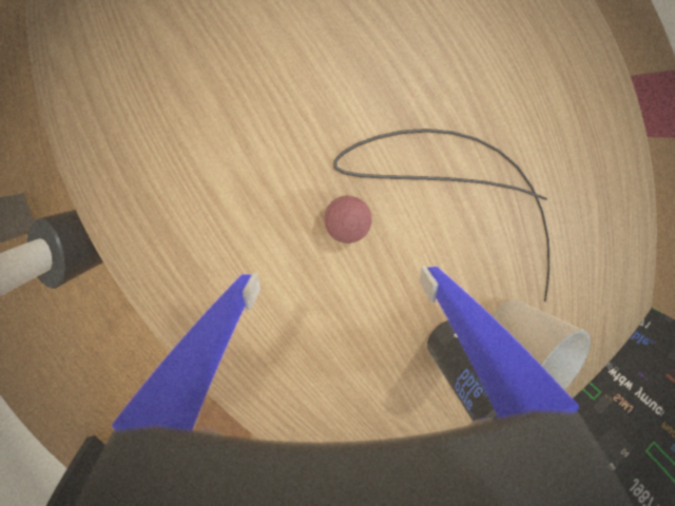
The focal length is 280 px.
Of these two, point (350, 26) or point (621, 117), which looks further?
point (621, 117)

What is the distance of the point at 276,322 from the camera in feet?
0.882

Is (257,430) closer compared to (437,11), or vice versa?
(437,11)

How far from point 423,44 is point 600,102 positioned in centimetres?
30.3

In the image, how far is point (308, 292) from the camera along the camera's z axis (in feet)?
0.863

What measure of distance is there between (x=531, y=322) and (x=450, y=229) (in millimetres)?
132

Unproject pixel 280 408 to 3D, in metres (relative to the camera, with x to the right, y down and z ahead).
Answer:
(-0.071, 0.192, 0.302)

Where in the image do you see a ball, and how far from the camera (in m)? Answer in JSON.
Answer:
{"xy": [347, 219], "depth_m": 0.208}

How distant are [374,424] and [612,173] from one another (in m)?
0.512

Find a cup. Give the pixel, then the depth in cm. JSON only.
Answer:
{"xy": [546, 338], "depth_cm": 20.0}

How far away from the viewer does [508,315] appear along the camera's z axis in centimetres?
26.7

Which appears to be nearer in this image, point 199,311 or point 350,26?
point 350,26

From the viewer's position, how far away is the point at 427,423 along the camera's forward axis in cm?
33.6

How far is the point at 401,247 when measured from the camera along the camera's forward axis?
260 millimetres

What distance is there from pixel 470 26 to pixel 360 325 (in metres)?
0.345

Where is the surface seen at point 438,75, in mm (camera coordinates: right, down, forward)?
(97, -171, 217)

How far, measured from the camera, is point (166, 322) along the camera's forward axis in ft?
0.848

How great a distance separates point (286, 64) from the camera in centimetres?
20.5

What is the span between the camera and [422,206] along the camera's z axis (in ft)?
0.823
